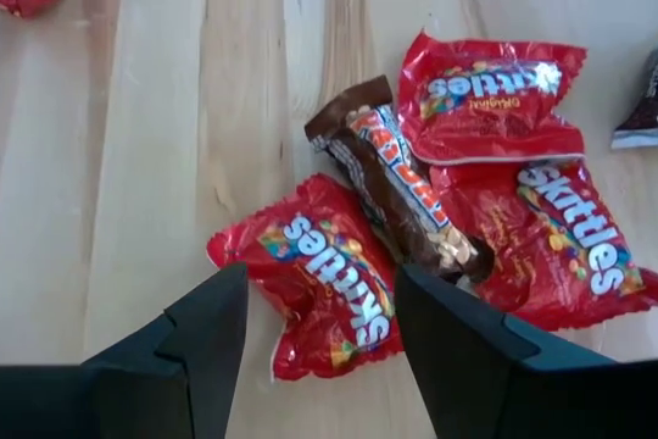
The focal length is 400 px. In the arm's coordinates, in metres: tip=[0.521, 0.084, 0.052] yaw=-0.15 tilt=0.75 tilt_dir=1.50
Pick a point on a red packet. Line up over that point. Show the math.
Red packet: at (307, 244)
Spot straight below the gripper: (330, 303)
Gap right in the picture ~ -0.008 m
Gap up in the picture ~ 0.021 m
Picture right, in the arm's axes = (cos(yaw), sin(yaw)) = (cos(-0.15), sin(-0.15)) = (0.989, -0.149)
Picture up, in the arm's axes = (-sin(yaw), cos(yaw)) = (0.149, 0.989)
Move = gap right * picture right + gap up * picture up = -0.008 * (0.989, -0.149) + 0.021 * (0.149, 0.989) = (-0.005, 0.022) m
New position = tip + move = (0.521, 0.084) + (-0.005, 0.022) = (0.516, 0.106) m
Length of the move = sqrt((-0.005)**2 + 0.022**2) = 0.023 m
Already lined up (within 0.02 m)? 0.023 >= 0.02, so no
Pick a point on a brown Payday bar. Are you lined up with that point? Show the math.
Brown Payday bar: at (352, 129)
Spot straight below the gripper: (330, 303)
Gap right in the picture ~ 0.011 m
Gap up in the picture ~ 0.068 m
Picture right, in the arm's axes = (cos(yaw), sin(yaw)) = (cos(-0.15), sin(-0.15)) = (0.989, -0.149)
Picture up, in the arm's axes = (-sin(yaw), cos(yaw)) = (0.149, 0.989)
Move = gap right * picture right + gap up * picture up = 0.011 * (0.989, -0.149) + 0.068 * (0.149, 0.989) = (0.021, 0.066) m
New position = tip + move = (0.521, 0.084) + (0.021, 0.066) = (0.542, 0.150) m
Length of the move = sqrt(0.021**2 + 0.066**2) = 0.069 m
Lined up (within 0.02 m)? 0.069 >= 0.02, so no
